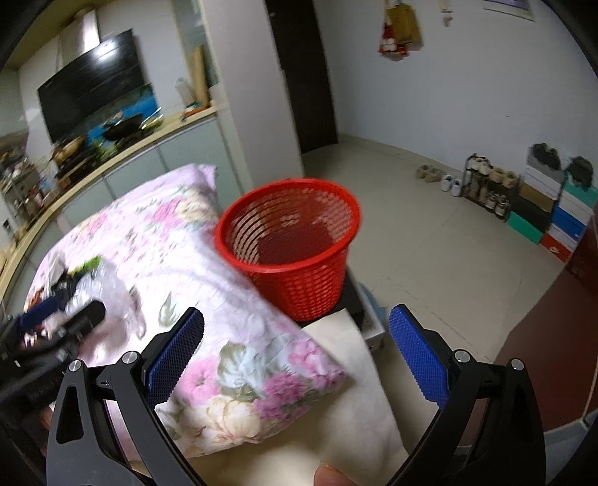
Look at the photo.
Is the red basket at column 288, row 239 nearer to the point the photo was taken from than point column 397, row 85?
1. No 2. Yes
2
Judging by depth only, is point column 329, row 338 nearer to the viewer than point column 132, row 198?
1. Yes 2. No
1
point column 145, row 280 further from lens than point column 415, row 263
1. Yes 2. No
2
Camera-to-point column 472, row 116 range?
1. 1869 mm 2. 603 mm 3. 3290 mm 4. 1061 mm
4
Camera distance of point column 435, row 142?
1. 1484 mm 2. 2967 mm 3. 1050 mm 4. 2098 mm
1
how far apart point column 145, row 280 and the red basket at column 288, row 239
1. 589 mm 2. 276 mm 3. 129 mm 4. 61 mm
2
